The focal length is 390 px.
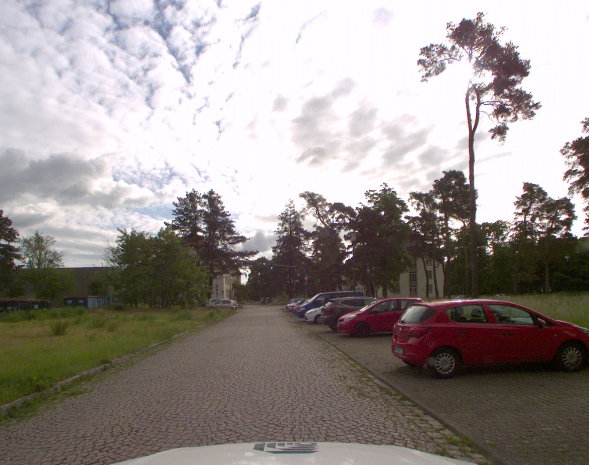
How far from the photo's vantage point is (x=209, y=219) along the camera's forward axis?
68.0 meters

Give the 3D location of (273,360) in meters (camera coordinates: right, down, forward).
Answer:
(-0.51, 3.07, 9.16)

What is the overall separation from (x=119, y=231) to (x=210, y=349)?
40.7 meters

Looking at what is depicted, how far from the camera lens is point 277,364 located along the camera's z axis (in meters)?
8.57

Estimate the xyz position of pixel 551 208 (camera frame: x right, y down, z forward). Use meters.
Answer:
(43.08, -3.62, 68.71)

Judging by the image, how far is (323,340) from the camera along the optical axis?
14.3 metres

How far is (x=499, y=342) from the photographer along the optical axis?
7.38 m

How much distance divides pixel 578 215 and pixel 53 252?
92.0 meters

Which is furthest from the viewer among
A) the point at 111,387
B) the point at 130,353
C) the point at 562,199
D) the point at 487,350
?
the point at 562,199

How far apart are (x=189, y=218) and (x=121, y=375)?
61.3 m

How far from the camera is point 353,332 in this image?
48.7 ft

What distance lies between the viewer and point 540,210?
240 feet

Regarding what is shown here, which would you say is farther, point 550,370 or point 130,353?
point 130,353

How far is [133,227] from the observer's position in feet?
156

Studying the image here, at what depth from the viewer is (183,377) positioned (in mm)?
7219

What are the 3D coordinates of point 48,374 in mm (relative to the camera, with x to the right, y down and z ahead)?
(-4692, 2656, 6956)

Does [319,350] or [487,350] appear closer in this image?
[487,350]

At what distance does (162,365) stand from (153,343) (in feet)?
15.5

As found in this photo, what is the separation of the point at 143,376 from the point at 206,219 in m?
61.4

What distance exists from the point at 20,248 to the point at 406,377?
7802cm

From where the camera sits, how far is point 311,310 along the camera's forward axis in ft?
79.2

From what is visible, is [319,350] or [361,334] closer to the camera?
[319,350]

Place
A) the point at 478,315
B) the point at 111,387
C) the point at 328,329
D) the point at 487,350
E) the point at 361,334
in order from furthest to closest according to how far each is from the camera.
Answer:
the point at 328,329, the point at 361,334, the point at 478,315, the point at 487,350, the point at 111,387
